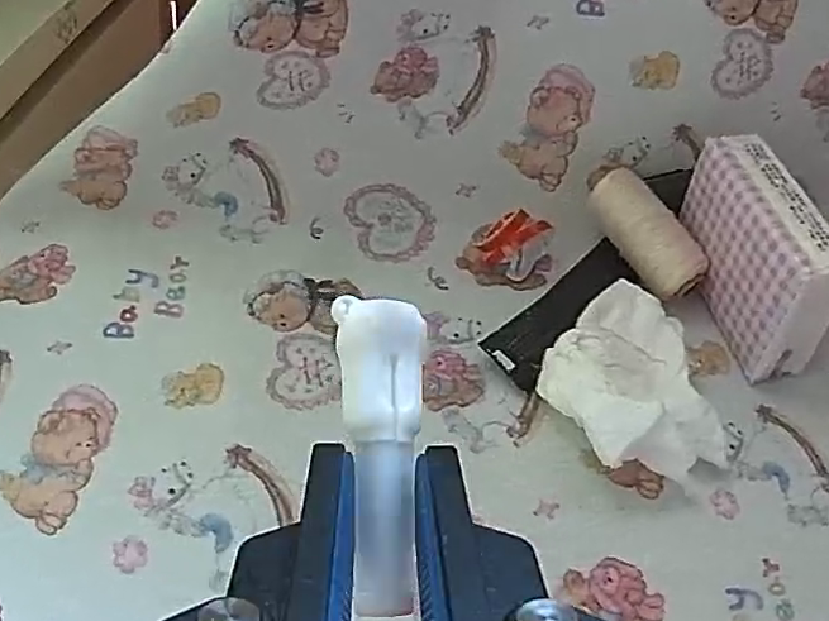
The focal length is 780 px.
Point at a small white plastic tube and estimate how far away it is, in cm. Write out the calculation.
Position in the image: (377, 328)
Endpoints: (377, 298), (401, 614)
Size in pixels = sqrt((401 - 377)**2 + (614 - 298)**2) = 317 px
True size ~ 5.8 cm
Depth = focal length * true size / size in pixels = 780 * 5.8 / 317 = 14.3 cm
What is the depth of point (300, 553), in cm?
9.2
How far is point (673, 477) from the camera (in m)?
0.204
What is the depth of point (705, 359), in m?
0.247
